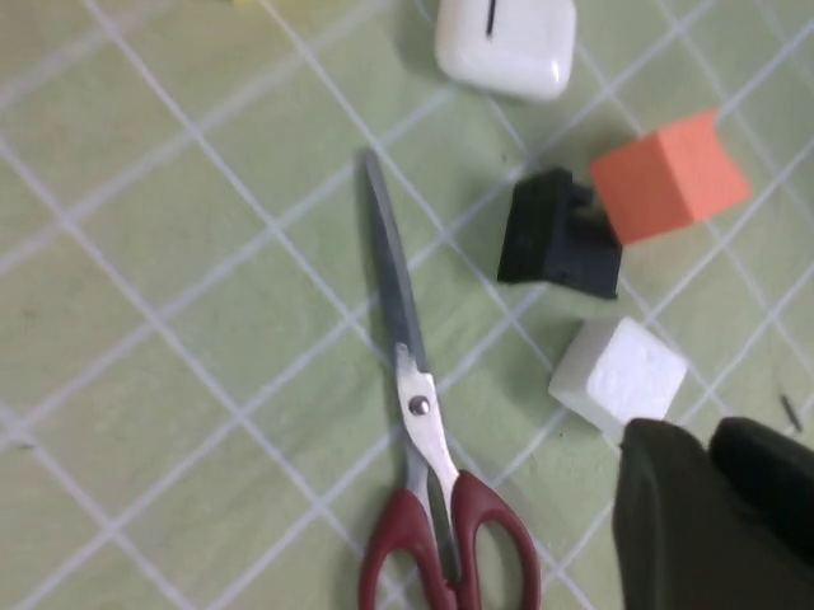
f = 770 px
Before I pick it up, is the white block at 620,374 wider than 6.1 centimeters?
no
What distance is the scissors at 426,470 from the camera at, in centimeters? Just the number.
25.7
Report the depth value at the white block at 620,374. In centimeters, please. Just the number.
26.1
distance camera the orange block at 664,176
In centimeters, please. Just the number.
24.5
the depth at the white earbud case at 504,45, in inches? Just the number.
10.5
